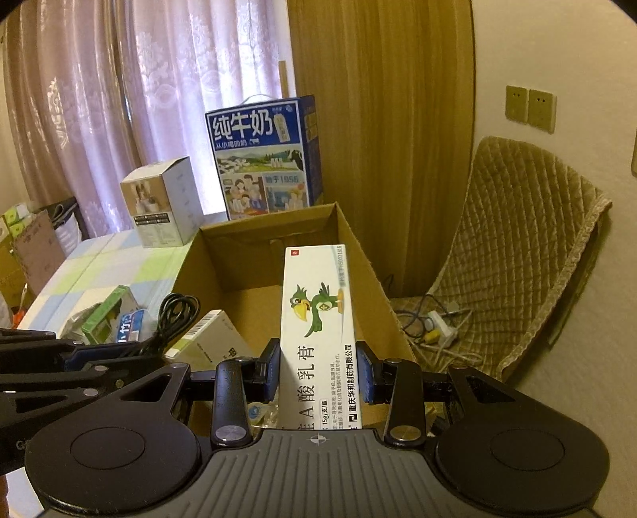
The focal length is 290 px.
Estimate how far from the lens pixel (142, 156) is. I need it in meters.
approximately 1.314m

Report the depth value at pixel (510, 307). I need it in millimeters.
approximately 582mm

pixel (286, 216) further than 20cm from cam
yes

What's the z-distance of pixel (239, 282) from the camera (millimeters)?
approximately 486mm

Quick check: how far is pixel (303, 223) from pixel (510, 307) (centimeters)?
approximately 51.1cm

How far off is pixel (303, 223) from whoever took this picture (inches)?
approximately 17.3in

